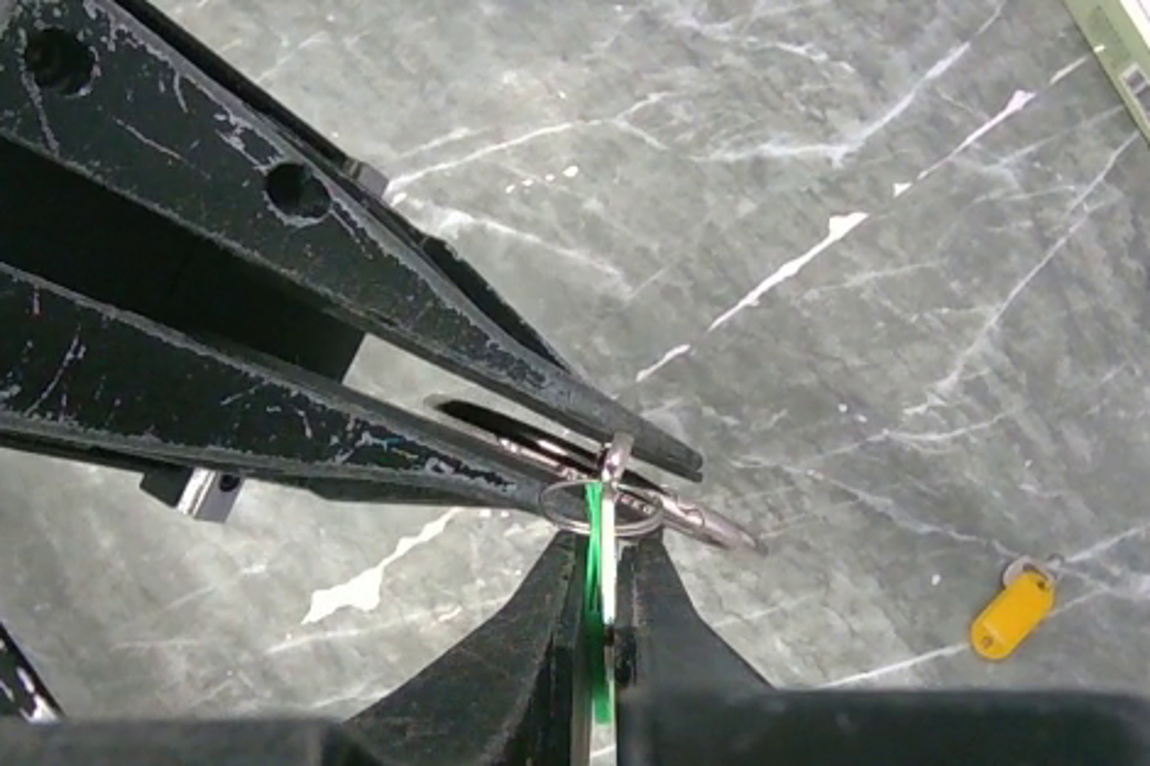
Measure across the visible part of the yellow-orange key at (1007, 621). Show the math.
Physical size ≈ 5.1 cm
Edges: (983, 657), (1042, 571)
Size in pixels = √((1042 - 983)² + (657 - 571)²) = 104 px
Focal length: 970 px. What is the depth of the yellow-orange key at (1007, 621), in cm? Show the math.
Distance = focal length × physical size / size in pixels = 970 × 5.1 / 104 = 47.6 cm
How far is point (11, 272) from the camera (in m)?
0.120
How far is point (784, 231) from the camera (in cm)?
47.4
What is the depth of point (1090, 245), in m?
0.493
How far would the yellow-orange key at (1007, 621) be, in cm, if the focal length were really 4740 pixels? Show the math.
Distance = focal length × physical size / size in pixels = 4740 × 5.1 / 104 = 232.4 cm
